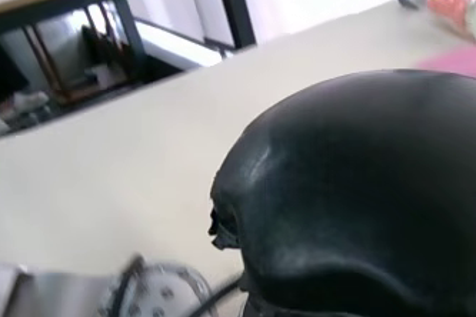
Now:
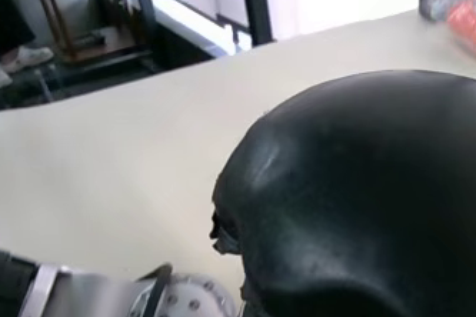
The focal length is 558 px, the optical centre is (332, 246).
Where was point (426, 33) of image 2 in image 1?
[408, 20]
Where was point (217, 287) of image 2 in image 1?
[191, 272]
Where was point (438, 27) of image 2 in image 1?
[419, 13]
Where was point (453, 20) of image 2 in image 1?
[432, 0]
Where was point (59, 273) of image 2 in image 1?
[20, 274]
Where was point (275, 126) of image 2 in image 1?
on the gripper
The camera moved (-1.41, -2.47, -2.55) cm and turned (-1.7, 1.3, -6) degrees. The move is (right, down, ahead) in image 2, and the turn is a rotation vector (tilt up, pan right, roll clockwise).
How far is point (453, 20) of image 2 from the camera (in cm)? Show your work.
Match in image 1: (432, 0)
Lens distortion: small
Without the rotation = (432, 0) rotated by (1.7, -1.3, 6) degrees = (446, -8)
Shift in y = -8 − 20 = -28 px
Pixels from centre = -8 − 246 = -254 px
Depth = (focal length × move down − pixels from centre × move ahead) ÷ shift = (558 × (-2.47) − (-254) × (-2.55)) ÷ (-28) = (-1378.26 − 647.7) ÷ (-28) = -2025.96 ÷ (-28) = 72.4 cm
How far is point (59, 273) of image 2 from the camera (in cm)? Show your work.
Match in image 1: (20, 274)
Lens distortion: small
Without the rotation = (20, 274) rotated by (1.7, -1.3, 6) degrees = (3, 224)
Shift in x = 3 − 59 = -56 px
Pixels from centre = 3 − 332 = -329 px
Depth = (focal length × move right − pixels from centre × move ahead) ÷ shift = (558 × (-1.41) − (-329) × (-2.55)) ÷ (-56) = (-786.78 − 838.95) ÷ (-56) = -1625.73 ÷ (-56) = 29.0 cm
